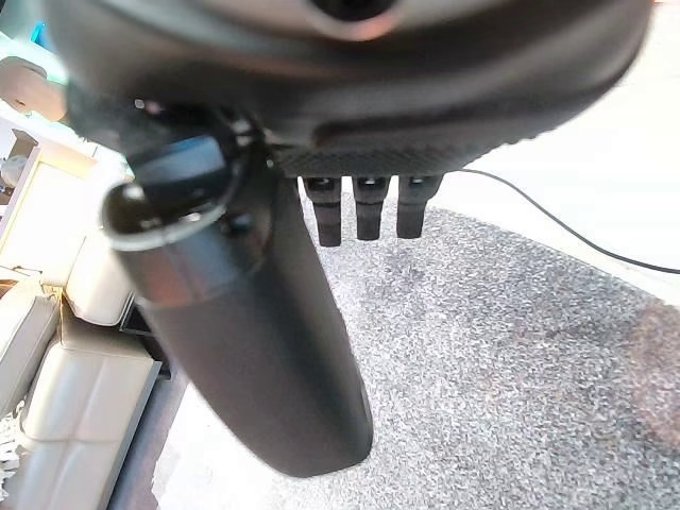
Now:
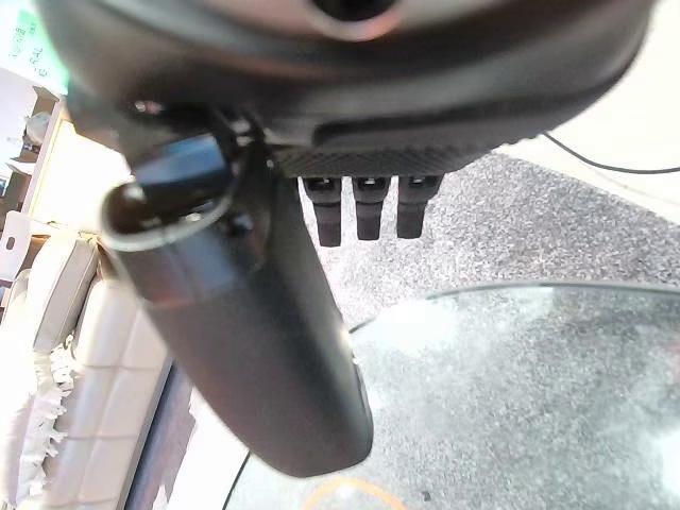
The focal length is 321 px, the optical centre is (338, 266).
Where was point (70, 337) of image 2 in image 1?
[22, 403]
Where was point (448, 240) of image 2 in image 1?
[441, 311]
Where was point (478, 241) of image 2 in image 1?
[473, 315]
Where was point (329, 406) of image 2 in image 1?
on the gripper
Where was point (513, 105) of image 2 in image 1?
on the gripper
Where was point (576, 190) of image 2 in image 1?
[574, 268]
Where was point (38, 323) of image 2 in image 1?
out of view
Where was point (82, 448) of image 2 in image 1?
out of view
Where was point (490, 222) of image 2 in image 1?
[484, 295]
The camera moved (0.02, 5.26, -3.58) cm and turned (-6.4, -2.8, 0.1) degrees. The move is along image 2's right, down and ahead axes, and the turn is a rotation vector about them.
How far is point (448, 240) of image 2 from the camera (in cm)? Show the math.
Same point in image 1: (441, 311)
Lens distortion: small
With the camera's turn undone = (441, 311) rotated by (6.4, 2.8, -0.1) degrees = (458, 275)
Parallax in y = 275 - 240 = 35 px
Pixels from centre = 275 - 266 = 9 px
Depth = (focal length × move down - pixels from centre × move ahead) / parallax = (321 × 5.26 - 9 × (-3.58)) / 35 = (1688.46 - (-32.22)) / 35 = 1720.68 / 35 = 49.2 cm
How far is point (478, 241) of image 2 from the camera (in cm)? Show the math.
Same point in image 1: (473, 315)
Lens distortion: small
With the camera's turn undone = (473, 315) rotated by (6.4, 2.8, -0.1) degrees = (490, 279)
Parallax in y = 279 - 241 = 38 px
Pixels from centre = 279 - 266 = 13 px
Depth = (focal length × move down - pixels from centre × move ahead) / parallax = (321 × 5.26 - 13 × (-3.58)) / 38 = (1688.46 - (-46.54)) / 38 = 1735 / 38 = 45.7 cm
